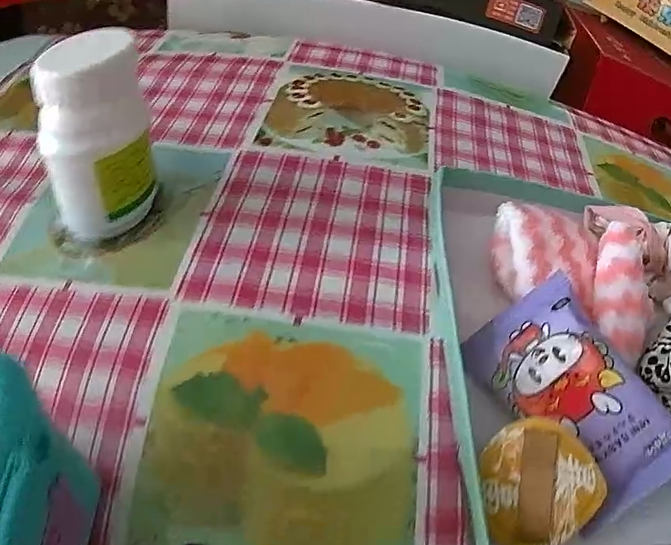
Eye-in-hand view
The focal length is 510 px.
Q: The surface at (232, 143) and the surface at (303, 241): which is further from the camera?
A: the surface at (232, 143)
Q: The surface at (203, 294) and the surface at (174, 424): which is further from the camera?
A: the surface at (203, 294)
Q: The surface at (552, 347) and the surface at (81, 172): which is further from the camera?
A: the surface at (81, 172)
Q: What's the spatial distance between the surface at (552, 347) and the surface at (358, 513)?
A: around 103 millimetres
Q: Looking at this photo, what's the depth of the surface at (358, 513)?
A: around 177 millimetres
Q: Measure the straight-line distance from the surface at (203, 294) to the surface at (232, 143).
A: around 125 millimetres
